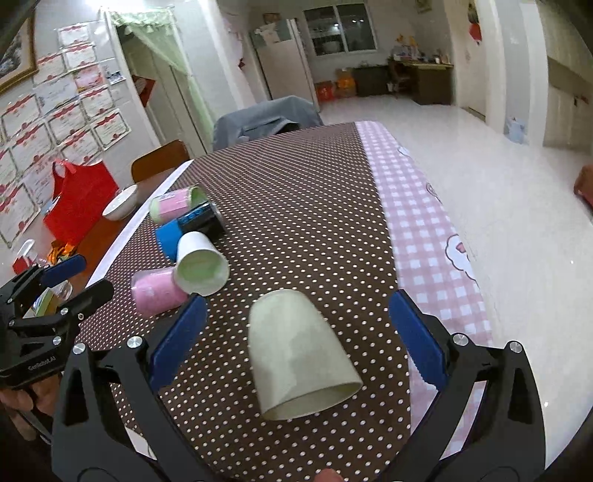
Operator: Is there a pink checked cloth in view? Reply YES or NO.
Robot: YES
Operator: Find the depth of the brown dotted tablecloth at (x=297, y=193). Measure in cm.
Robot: about 41.8 centimeters
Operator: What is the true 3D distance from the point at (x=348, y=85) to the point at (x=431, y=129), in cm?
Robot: about 247.1 centimeters
